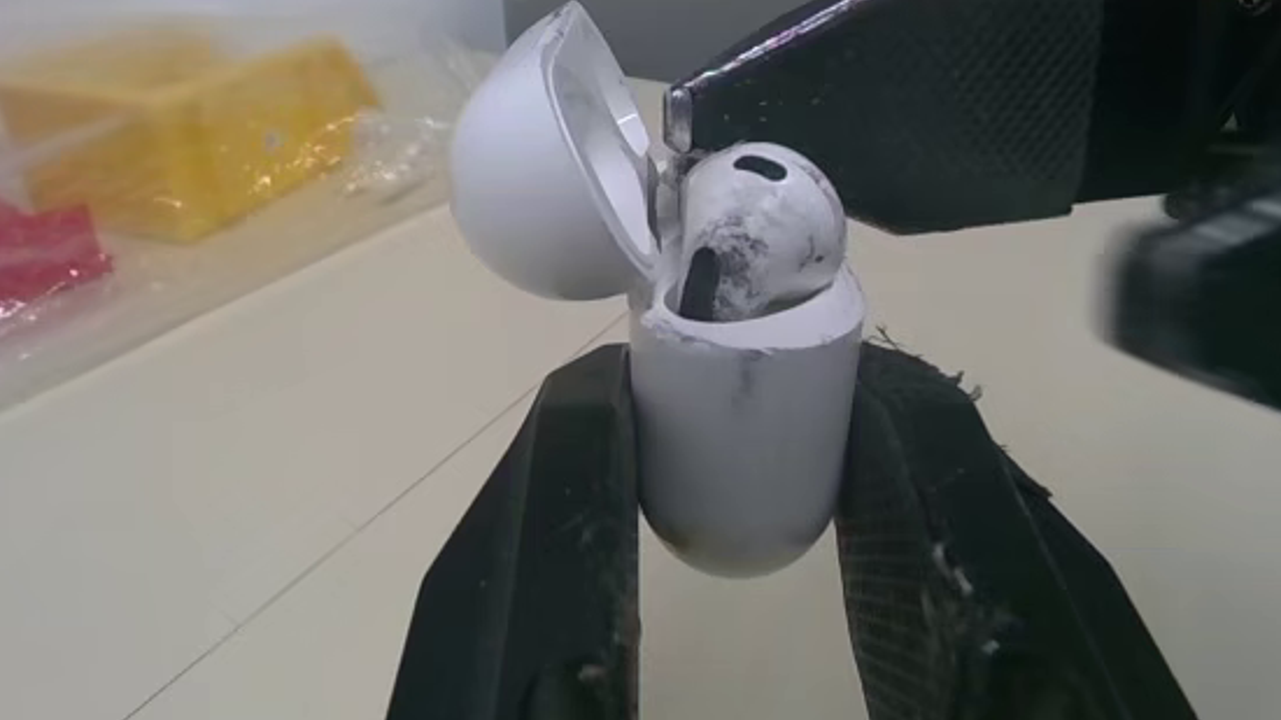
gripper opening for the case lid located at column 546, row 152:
2 cm
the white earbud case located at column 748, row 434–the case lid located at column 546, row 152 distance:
3 cm
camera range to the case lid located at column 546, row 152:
7 cm
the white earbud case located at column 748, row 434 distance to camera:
7 cm
